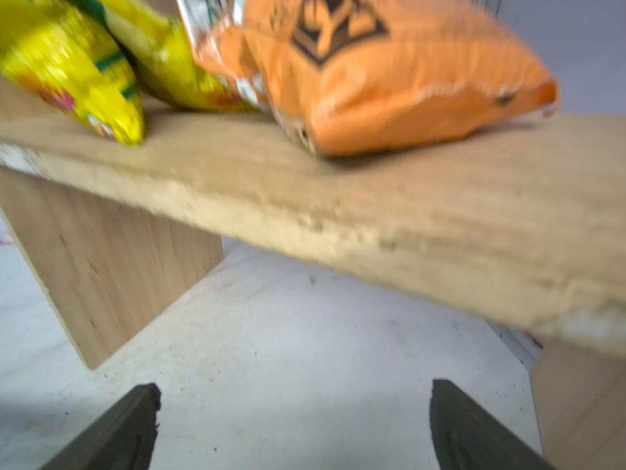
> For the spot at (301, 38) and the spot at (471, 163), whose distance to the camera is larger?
spot at (471, 163)
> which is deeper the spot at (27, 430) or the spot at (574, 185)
spot at (27, 430)
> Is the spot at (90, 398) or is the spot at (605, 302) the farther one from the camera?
spot at (90, 398)
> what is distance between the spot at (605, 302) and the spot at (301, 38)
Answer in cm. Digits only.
9.2
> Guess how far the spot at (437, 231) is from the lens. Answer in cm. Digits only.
6.9
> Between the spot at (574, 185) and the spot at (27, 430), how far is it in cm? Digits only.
38.2
